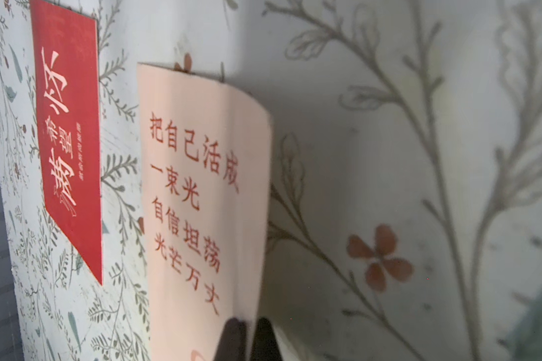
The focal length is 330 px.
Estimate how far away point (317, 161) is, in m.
0.080
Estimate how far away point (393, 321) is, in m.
0.073
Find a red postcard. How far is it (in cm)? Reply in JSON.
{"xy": [63, 31], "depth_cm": 17.0}
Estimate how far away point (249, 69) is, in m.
0.090
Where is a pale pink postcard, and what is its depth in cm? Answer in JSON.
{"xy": [205, 124], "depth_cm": 10.3}
